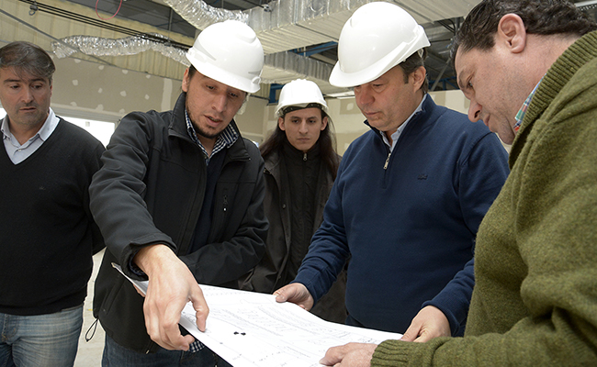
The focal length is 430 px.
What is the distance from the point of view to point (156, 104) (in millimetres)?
8086

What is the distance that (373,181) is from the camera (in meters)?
1.46

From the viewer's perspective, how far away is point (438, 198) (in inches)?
49.8

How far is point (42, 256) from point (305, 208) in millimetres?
1338

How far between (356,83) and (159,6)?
667cm

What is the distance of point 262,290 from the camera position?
7.67ft

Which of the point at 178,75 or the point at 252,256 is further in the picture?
the point at 178,75

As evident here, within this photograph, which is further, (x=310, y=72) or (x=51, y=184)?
(x=310, y=72)

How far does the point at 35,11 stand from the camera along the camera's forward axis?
6117 mm

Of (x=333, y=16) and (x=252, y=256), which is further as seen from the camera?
(x=333, y=16)

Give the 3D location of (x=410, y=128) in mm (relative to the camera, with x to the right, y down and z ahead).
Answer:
(369, -181, 1431)

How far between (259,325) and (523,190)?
25.5 inches

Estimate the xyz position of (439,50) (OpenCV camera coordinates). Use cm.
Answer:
(240, -228, 736)

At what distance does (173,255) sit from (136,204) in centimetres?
21

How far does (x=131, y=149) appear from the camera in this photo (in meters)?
1.28

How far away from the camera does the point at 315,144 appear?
2688mm

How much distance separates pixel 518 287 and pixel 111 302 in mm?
1179

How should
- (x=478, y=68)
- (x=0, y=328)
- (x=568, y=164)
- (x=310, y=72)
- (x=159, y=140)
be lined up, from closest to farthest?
(x=568, y=164) → (x=478, y=68) → (x=159, y=140) → (x=0, y=328) → (x=310, y=72)

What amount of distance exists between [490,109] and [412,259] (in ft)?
1.90

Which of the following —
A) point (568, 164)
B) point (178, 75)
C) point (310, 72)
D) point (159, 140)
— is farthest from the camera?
point (178, 75)

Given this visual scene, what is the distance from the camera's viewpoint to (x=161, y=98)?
8.16 m

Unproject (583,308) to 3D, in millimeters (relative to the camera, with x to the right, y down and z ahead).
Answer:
(283, 124, 428)

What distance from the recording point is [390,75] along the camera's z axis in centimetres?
140
